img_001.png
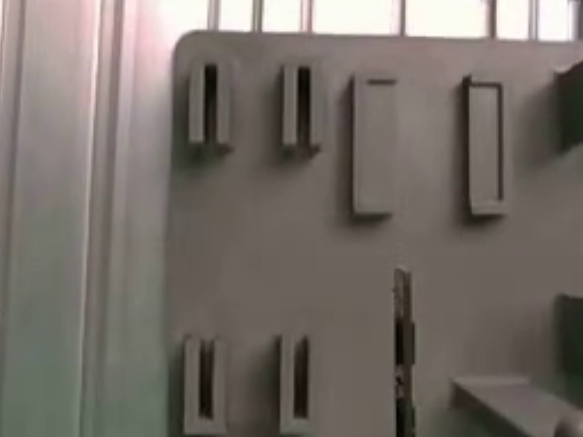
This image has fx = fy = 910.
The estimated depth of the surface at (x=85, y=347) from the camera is thirty-seven centimetres.
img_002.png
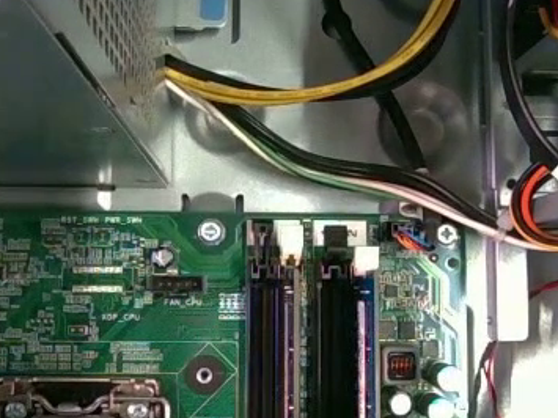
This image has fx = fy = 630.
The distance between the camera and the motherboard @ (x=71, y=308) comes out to nineteen centimetres.
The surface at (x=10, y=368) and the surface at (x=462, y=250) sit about fourteen centimetres from each other.
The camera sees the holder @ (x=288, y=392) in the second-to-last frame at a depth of thirty-four centimetres.
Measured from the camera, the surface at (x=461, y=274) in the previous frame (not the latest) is thirty-seven centimetres away.
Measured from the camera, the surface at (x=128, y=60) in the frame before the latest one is thirty-seven centimetres away.
